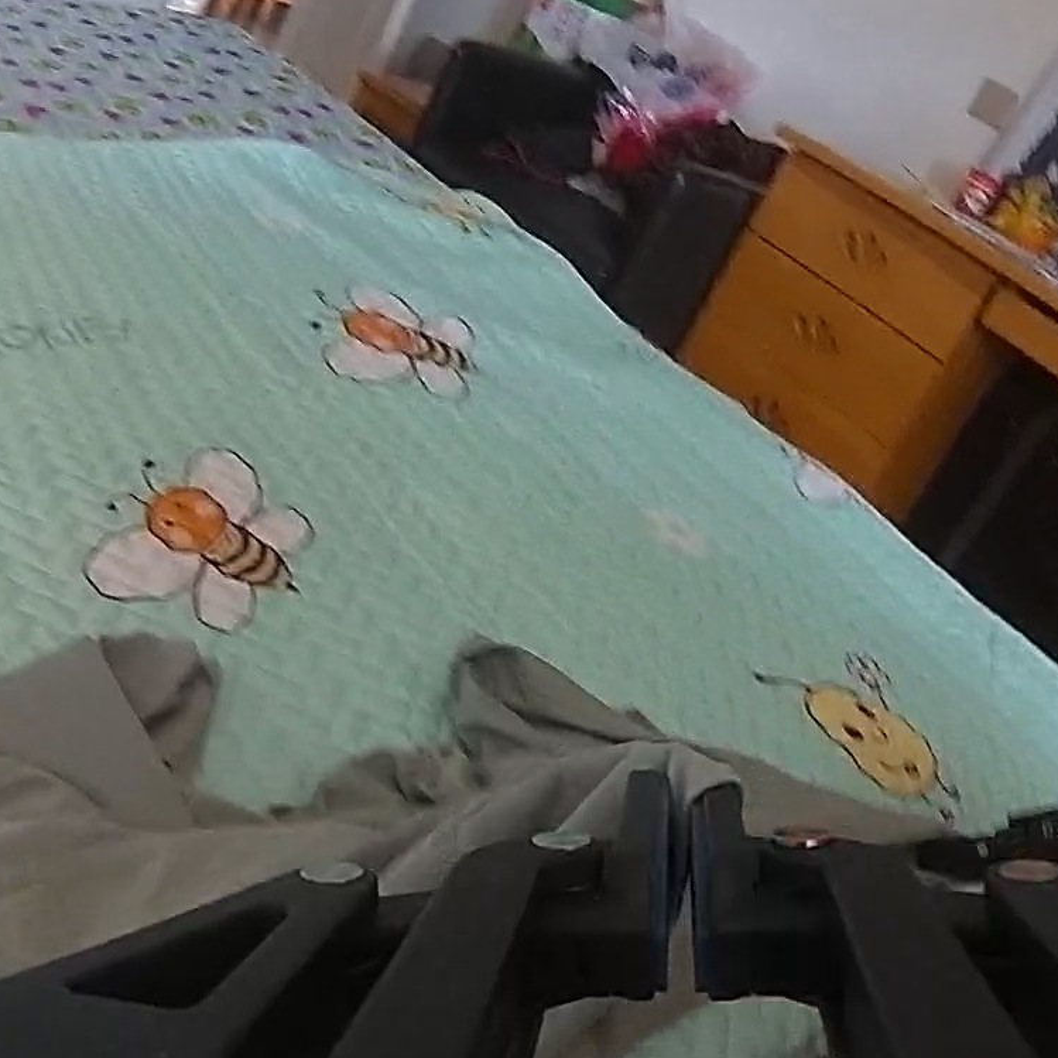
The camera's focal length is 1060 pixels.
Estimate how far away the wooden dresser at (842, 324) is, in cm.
169.5
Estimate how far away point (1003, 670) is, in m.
0.754
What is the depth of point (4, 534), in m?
0.410
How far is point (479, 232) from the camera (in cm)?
106.3
